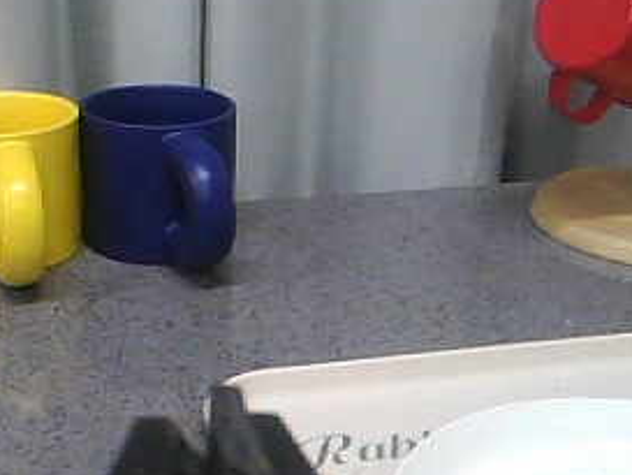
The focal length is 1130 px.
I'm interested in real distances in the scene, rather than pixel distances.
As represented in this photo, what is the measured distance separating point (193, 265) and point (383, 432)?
0.175m

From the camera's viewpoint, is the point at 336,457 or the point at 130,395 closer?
the point at 336,457

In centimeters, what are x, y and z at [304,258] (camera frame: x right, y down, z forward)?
(-0.7, 1.2, 64.3)

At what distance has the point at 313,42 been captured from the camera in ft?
2.324

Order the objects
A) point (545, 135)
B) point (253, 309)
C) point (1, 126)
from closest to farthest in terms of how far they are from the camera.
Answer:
point (253, 309) → point (1, 126) → point (545, 135)

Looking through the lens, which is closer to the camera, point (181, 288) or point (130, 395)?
point (130, 395)

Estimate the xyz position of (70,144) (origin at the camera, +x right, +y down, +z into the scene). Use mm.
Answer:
(-133, -50, 608)

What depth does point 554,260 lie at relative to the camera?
0.650 metres

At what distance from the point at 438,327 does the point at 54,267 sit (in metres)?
0.213

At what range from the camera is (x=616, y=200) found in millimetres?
711

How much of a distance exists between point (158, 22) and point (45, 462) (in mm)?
315

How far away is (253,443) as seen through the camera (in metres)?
0.110

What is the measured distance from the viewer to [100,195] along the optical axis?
62.1 cm

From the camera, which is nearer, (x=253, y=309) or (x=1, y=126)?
(x=253, y=309)

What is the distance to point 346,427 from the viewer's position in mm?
478

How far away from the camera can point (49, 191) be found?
59.6 cm

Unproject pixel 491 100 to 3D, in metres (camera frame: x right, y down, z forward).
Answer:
(0.111, -0.087, 0.739)

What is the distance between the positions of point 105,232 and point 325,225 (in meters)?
0.137

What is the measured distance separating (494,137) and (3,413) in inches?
15.61

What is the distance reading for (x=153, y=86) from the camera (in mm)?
668

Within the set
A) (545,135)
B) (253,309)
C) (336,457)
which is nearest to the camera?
(336,457)

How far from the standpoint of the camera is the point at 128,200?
0.611 metres

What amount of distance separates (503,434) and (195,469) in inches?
14.04
